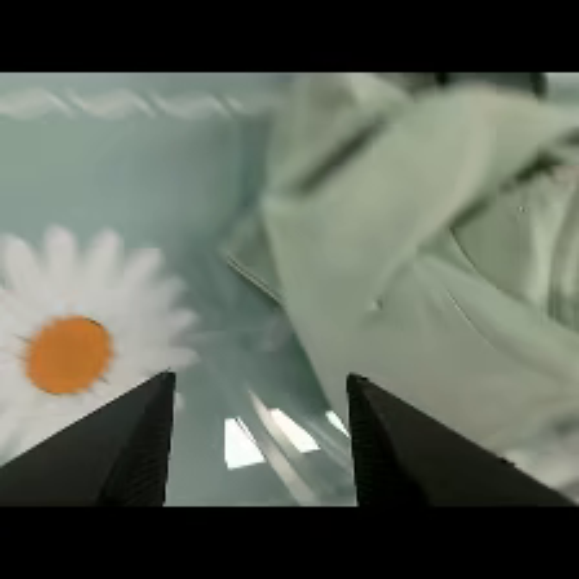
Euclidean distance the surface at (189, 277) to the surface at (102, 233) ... 2 inches
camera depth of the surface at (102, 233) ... 11 inches
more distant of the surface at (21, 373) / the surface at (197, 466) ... the surface at (197, 466)
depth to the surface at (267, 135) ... 12 inches
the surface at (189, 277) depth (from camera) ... 12 inches
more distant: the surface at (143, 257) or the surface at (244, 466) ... the surface at (244, 466)
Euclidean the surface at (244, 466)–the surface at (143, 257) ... 5 inches
